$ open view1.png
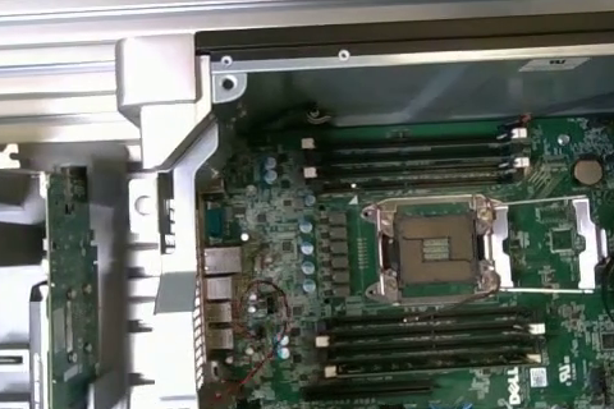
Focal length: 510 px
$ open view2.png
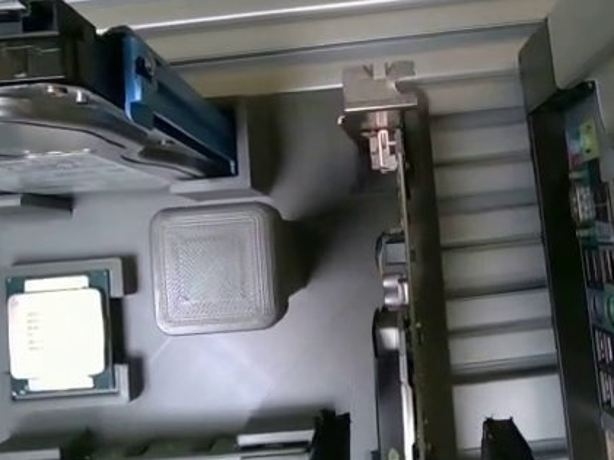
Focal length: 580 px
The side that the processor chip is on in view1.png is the right.
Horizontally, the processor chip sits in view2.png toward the left.
